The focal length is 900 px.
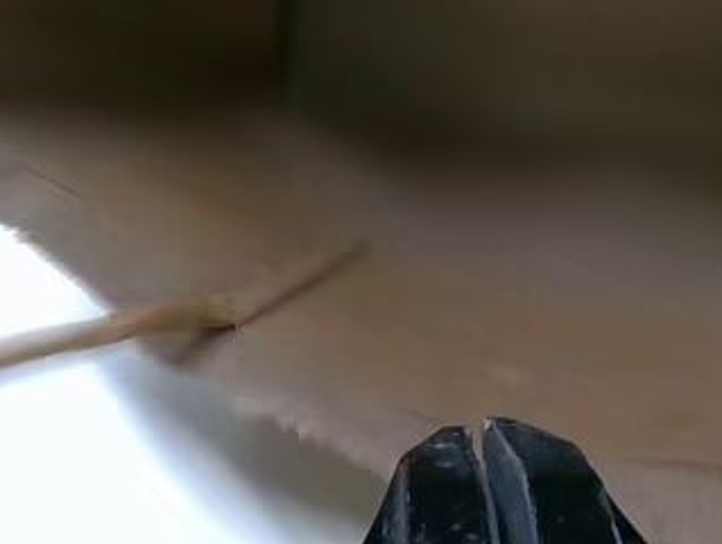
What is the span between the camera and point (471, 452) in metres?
0.083

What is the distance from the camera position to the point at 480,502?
2.86 inches

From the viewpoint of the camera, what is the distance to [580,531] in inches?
2.69

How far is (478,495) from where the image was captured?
7.4 cm
